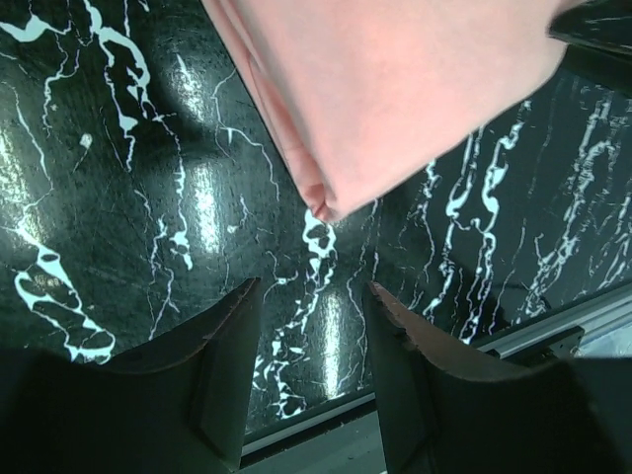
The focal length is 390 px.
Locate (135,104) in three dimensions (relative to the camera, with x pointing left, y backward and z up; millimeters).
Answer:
(89, -188, 67)

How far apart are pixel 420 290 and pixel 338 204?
164 mm

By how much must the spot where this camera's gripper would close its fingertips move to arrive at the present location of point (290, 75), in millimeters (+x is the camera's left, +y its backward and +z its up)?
(11, -33, 98)

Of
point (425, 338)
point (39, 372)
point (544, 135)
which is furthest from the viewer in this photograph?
point (544, 135)

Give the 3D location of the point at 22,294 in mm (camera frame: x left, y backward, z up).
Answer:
(156, -202, -29)

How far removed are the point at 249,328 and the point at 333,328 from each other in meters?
0.20

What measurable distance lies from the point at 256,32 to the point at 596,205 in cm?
43.1

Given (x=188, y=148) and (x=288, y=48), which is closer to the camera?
(x=288, y=48)

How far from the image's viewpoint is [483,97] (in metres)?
0.24

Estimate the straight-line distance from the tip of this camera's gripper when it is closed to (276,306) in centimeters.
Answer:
14.0

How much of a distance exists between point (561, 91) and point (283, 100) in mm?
262

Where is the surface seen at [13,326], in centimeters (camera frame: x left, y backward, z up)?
(16.5, -20.6, -4.6)

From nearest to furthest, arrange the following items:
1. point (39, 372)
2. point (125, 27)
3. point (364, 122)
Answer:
point (39, 372)
point (125, 27)
point (364, 122)

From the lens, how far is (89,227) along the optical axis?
0.20m

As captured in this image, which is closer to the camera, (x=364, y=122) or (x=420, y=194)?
(x=364, y=122)

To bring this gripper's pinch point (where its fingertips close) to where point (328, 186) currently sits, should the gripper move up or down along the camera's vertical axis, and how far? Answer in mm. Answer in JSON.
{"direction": "up", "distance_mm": 50}

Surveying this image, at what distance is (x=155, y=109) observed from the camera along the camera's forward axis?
19.2 centimetres

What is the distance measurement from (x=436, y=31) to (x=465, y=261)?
0.22 meters

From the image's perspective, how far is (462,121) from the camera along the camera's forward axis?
9.33 inches

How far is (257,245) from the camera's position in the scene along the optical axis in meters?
0.25

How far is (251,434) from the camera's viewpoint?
13.11 inches

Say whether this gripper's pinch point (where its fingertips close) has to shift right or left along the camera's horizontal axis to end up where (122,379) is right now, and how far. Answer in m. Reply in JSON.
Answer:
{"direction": "left", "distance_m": 0.021}

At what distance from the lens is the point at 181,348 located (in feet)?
0.26

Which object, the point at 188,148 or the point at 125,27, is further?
the point at 188,148

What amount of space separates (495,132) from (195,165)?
0.771ft

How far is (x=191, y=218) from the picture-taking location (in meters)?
0.23

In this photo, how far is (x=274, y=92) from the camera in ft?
0.63
